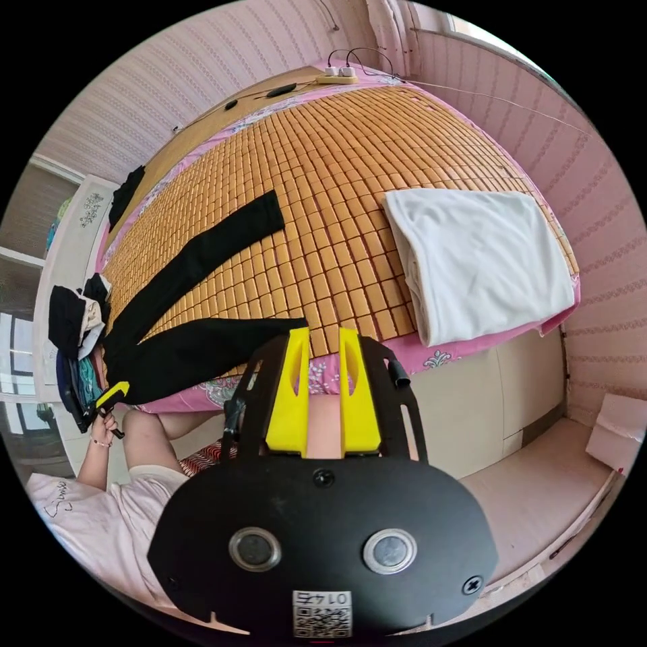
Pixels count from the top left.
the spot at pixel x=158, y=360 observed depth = 37.1 cm.
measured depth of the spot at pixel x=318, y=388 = 29.9 cm.
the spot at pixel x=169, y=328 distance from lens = 38.2 cm.
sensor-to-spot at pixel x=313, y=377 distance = 29.1 cm.
